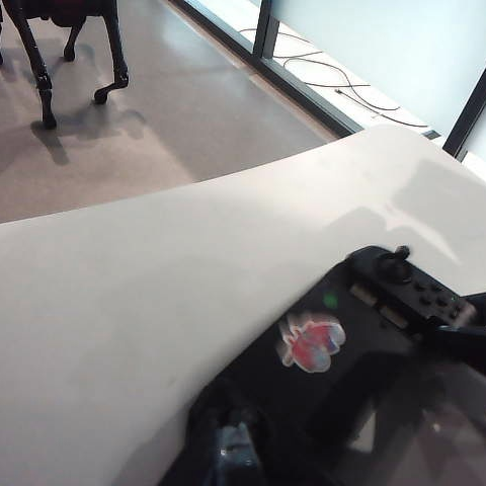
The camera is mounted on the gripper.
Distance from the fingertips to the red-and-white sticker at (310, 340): twenty-two centimetres.
